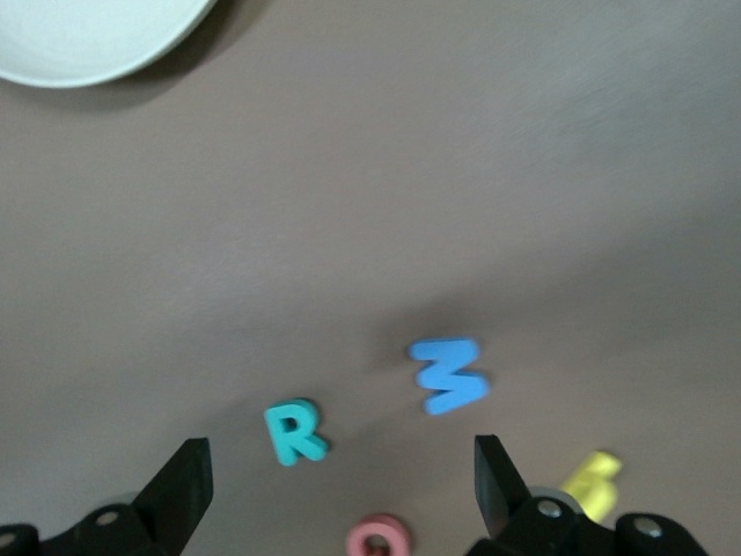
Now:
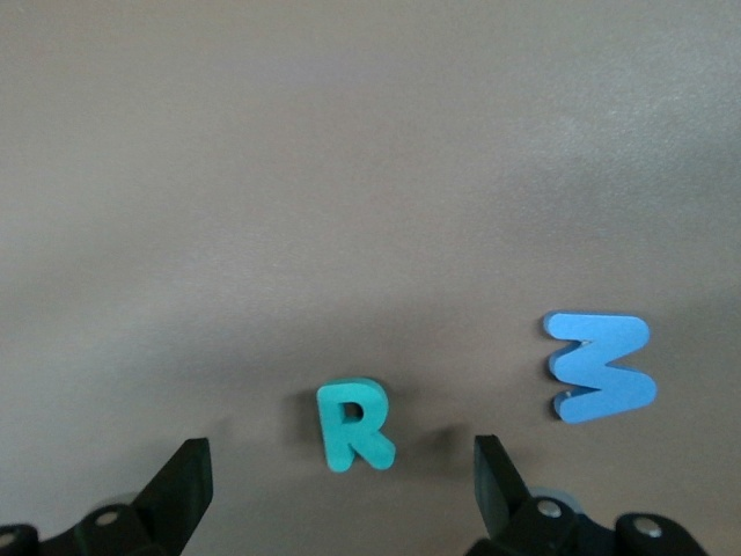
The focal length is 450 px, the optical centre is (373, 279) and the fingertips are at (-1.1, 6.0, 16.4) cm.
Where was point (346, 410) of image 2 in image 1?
[285, 423]
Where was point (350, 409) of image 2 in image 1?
[288, 422]
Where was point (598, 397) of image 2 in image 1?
[451, 396]
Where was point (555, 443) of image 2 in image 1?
[430, 429]
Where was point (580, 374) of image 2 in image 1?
[437, 382]
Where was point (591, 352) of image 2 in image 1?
[440, 367]
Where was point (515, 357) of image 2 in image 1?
[395, 374]
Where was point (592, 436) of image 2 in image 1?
[454, 421]
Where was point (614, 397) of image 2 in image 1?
[461, 395]
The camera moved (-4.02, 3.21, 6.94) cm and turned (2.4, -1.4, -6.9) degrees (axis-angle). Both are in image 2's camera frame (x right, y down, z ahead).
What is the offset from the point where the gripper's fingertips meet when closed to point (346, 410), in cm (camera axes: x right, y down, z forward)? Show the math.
Match in image 1: (285, 423)
Lens distortion: small
Corrected for the turn = (285, 423) rotated by (-2.4, 1.4, 6.9) degrees = (277, 432)
Shift in x = 277 − 346 = -69 px
Pixels from centre = 277 − 373 = -96 px
Depth = (focal length × move right − pixels from centre × move ahead) / shift = (450 × (-4.02) − (-96) × 6.94) / (-69) = (-1809 − (-666.24)) / (-69) = -1142.76 / (-69) = 16.6 cm
Right of the camera = (x − centre x) × depth / focal length = (346 − 373) × 16.6 / 450 = -1.0 cm
Down from the camera = (y − centre y) × depth / focal length = (410 − 279) × 16.6 / 450 = 4.8 cm
Offset = (right, down, depth) − fingertips = (-1.0, 4.8, 16.6) − (-1.1, 6.0, 16.4) = (0.1, -1.2, 0.2) cm
Between the fingers? maybe
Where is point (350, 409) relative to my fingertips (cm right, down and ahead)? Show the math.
Match in image 1: (288, 422)
Lens distortion: small
Corrected for the turn = (288, 422) rotated by (-2.4, 1.4, 6.9) degrees = (280, 431)
Shift in x = 280 − 350 = -70 px
Pixels from centre = 280 − 373 = -93 px
Depth = (focal length × move right − pixels from centre × move ahead) / shift = (450 × (-4.02) − (-93) × 6.94) / (-70) = (-1809 − (-645.42)) / (-70) = -1163.58 / (-70) = 16.6 cm
Right of the camera = (x − centre x) × depth / focal length = (350 − 373) × 16.6 / 450 = -0.8 cm
Down from the camera = (y − centre y) × depth / focal length = (409 − 279) × 16.6 / 450 = 4.8 cm
Offset = (right, down, depth) − fingertips = (-0.8, 4.8, 16.6) − (-1.1, 6.0, 16.4) = (0.3, -1.2, 0.2) cm
Between the fingers? maybe
